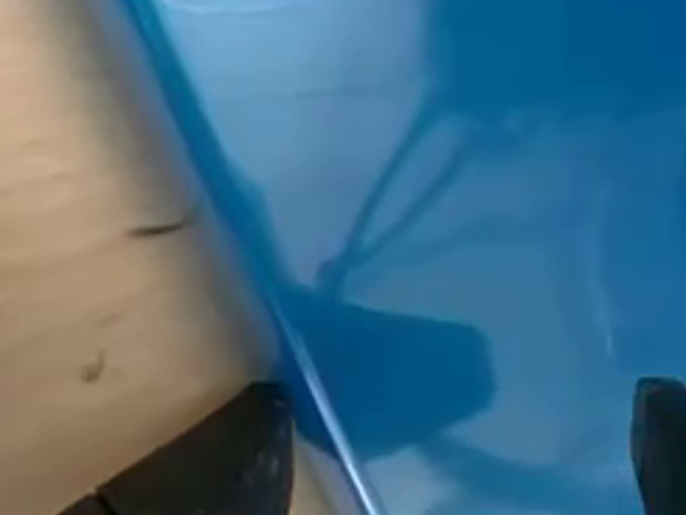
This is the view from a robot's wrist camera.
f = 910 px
(1) Depth to point [482, 153], please.
Options: 7 cm | 34 cm | 12 cm | 20 cm
Solution: 12 cm
(2) how far away is point [181, 204] from the camera in this shot
Options: 6 cm | 9 cm | 15 cm | 24 cm
Solution: 9 cm
(3) What's the depth to point [139, 406]?
Options: 9 cm | 38 cm | 24 cm | 15 cm
Solution: 9 cm
